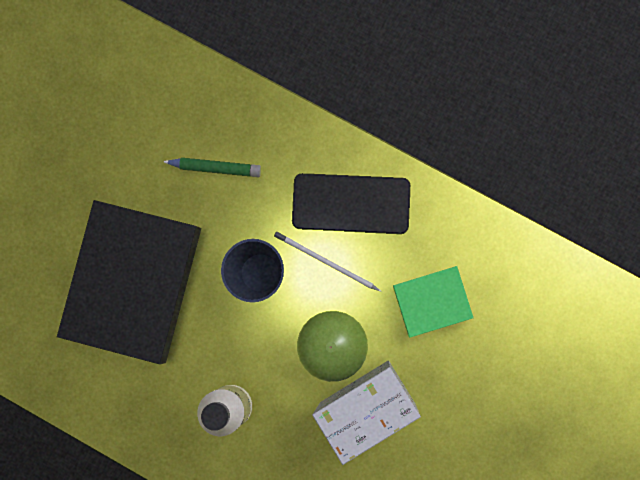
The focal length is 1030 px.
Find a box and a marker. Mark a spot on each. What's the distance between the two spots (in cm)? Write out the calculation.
Box: at (129, 282), depth ≈ 122.7 cm
Marker: at (216, 167), depth ≈ 125.2 cm
Gap in the image plane ≈ 17.2 cm
Depth gap = 125.2 − 122.7 = 2.5 cm
Straight-line distance = √(gap in the image plane² + depth gap²) = √(17.2² + 2.5²) = 17.4 cm
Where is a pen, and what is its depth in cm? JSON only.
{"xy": [326, 261], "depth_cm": 124.4}
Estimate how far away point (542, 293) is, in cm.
123.5
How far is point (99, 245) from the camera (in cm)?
123.2
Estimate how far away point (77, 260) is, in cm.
123.2
